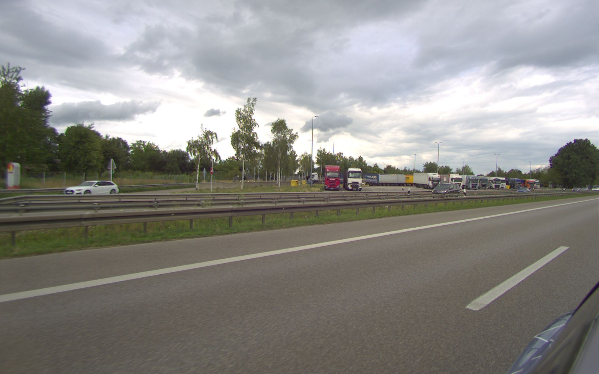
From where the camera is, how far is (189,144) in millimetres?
33053

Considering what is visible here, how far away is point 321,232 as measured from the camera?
31.2ft

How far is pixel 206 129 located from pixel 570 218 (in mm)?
31019

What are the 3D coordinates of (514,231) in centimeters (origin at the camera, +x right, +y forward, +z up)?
(716, 1014, -150)

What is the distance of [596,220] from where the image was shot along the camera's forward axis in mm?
13589

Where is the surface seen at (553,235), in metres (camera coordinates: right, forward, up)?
(7.72, 9.27, -1.49)

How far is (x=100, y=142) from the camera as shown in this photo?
46.9 meters

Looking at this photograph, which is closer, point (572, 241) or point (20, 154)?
point (572, 241)

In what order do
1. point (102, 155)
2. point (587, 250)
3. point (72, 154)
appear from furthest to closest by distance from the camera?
point (102, 155) → point (72, 154) → point (587, 250)

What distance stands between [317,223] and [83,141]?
132 ft

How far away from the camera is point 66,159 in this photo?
3721 centimetres

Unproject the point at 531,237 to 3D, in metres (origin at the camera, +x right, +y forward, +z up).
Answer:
(6.70, 8.79, -1.49)

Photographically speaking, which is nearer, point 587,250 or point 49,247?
point 49,247

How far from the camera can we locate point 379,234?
9147 mm

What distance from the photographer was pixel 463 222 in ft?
40.3

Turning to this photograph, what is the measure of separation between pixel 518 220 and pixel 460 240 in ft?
22.4

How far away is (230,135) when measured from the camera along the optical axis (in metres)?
38.9

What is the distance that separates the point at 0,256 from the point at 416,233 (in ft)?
33.0

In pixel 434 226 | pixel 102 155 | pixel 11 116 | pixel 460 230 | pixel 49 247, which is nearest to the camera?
pixel 49 247

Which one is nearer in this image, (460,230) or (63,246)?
(63,246)

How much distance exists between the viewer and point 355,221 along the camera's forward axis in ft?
40.1

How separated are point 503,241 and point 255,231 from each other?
689 centimetres

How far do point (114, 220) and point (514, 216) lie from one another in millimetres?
16467
